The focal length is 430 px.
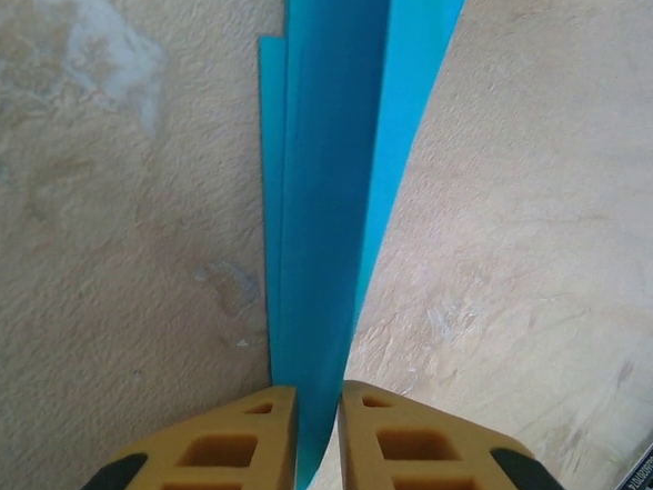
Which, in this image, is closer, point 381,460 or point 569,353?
point 381,460

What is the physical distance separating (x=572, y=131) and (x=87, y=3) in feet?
0.481

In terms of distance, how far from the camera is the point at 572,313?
0.189 m

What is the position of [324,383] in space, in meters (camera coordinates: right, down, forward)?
(0.000, 0.029, 0.092)

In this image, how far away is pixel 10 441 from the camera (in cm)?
6.6

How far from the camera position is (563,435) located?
0.224 metres

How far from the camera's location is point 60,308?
65 millimetres

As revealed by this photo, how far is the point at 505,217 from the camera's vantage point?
13.6 cm

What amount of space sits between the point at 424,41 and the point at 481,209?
53 millimetres

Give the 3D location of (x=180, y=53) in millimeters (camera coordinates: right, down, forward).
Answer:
(-23, -30, 66)

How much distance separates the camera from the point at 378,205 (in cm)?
9.8

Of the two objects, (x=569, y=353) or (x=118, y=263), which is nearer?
(x=118, y=263)

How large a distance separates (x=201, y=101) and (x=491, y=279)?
0.352ft

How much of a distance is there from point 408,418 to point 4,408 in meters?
0.064

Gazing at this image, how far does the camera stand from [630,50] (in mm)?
157

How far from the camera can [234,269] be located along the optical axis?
82mm

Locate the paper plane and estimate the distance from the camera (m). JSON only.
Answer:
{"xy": [332, 201], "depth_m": 0.083}

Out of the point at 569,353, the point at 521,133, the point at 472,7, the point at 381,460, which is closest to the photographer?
the point at 381,460
